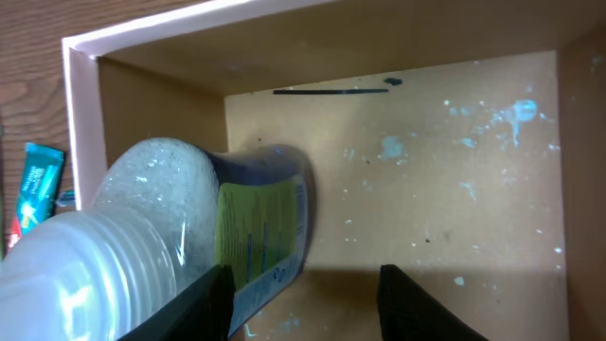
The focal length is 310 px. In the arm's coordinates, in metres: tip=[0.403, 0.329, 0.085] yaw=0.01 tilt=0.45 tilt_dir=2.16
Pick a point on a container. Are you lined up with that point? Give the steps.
Container: pixel (472, 211)
Spot straight below the gripper: (341, 219)
Gap right in the picture ≈ 0.071 m
Gap up in the picture ≈ 0.008 m
Picture right, in the arm's axes = (cos(yaw), sin(yaw)) = (cos(0.01), sin(0.01)) = (1.000, 0.010)
Picture up, in the arm's axes = (-sin(yaw), cos(yaw)) = (-0.010, 1.000)
Move = gap right × picture right + gap up × picture up = 0.071 × (1.000, 0.010) + 0.008 × (-0.010, 1.000) = (0.071, 0.009) m
New position = tip + move = (0.403, 0.329) + (0.071, 0.009) = (0.474, 0.338) m
Distance to move = √(0.071² + 0.009²) = 0.072 m
Lined up (within 0.02 m)? 0.072 ≥ 0.02, so no
